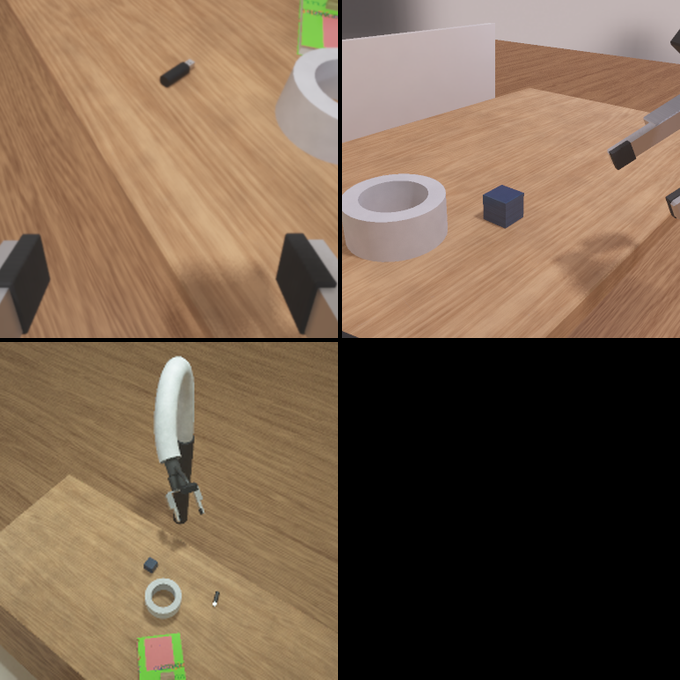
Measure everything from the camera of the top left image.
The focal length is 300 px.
Quick one: the spot at pixel (x=304, y=31) nearer the lens than the plug at (x=176, y=73)? -> no
So how far away from us is the spot at pixel (x=326, y=64) in this picture? -> 12 inches
What's the distance to the spot at pixel (x=197, y=198) from the camera position? -> 10 inches
